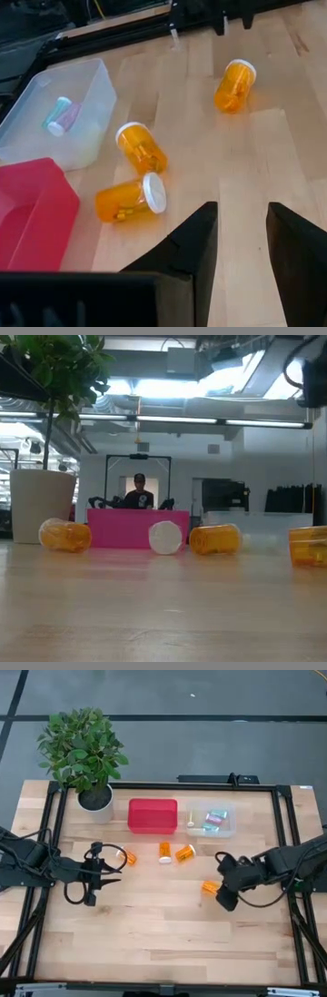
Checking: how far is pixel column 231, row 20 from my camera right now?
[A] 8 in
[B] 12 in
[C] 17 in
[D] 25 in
[D] 25 in
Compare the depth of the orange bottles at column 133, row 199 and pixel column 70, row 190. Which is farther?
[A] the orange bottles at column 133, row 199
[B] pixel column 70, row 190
[B] pixel column 70, row 190
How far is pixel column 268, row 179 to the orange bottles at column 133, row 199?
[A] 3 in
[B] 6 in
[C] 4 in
[B] 6 in
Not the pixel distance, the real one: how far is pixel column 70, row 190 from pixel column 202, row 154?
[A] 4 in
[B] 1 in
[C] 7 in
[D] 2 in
[C] 7 in
